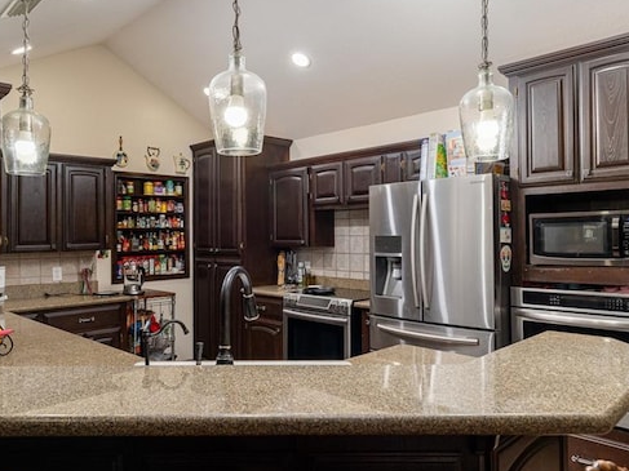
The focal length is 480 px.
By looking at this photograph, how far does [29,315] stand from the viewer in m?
3.68

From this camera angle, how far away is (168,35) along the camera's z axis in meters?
4.40

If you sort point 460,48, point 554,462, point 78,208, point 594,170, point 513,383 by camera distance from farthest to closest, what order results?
point 78,208
point 460,48
point 594,170
point 554,462
point 513,383

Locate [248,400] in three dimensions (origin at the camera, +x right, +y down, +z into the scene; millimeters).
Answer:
(-150, 372, 1091)

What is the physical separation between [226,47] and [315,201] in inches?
63.5

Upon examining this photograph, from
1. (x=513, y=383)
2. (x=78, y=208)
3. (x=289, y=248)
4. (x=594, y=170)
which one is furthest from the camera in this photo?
(x=289, y=248)

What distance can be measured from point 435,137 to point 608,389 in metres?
2.46

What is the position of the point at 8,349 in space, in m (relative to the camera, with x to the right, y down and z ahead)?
(-1.44, 0.53, 2.23)

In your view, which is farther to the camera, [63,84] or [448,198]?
[63,84]

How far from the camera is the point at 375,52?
370 cm

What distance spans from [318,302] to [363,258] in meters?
0.77

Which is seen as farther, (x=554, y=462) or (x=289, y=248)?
(x=289, y=248)

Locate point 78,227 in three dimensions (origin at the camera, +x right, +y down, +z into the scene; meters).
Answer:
(-2.13, -0.07, 4.28)

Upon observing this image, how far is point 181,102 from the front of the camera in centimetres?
531

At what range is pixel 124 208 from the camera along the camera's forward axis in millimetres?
4942

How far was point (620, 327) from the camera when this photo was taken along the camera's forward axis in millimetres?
2550

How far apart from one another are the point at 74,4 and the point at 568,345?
3.65 meters

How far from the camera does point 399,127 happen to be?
428 cm

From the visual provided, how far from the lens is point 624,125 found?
2557mm

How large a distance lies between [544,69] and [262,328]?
308 centimetres

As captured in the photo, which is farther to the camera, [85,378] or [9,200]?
[9,200]

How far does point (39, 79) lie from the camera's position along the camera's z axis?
4.33m

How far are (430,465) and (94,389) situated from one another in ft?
2.78
